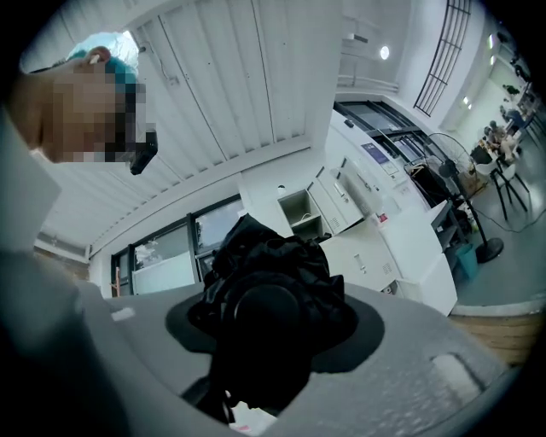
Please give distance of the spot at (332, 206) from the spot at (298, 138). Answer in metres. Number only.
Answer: 1.40
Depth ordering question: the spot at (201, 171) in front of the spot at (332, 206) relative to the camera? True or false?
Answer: False.
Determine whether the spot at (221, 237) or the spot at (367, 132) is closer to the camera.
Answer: spot at (221, 237)
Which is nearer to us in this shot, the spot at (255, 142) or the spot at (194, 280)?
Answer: spot at (194, 280)
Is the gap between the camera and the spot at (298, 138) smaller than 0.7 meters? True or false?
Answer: False.
